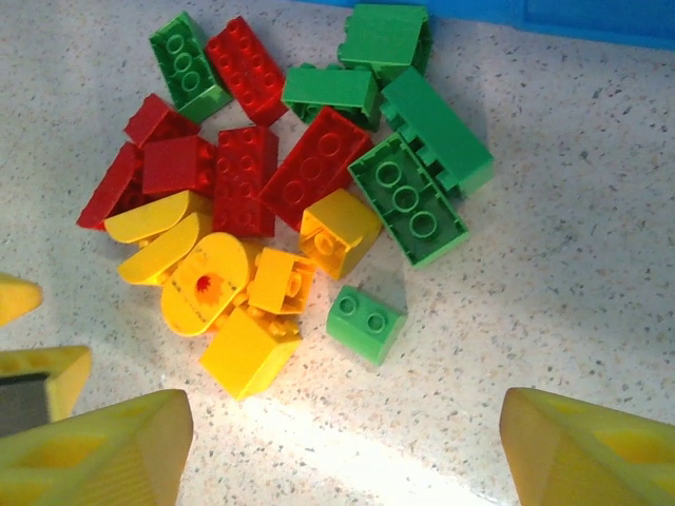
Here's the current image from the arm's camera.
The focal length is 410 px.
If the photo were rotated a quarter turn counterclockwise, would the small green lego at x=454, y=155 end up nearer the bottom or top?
top
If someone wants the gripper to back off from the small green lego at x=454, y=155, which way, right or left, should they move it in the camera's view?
left
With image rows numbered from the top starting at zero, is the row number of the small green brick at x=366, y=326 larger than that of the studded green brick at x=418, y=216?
yes
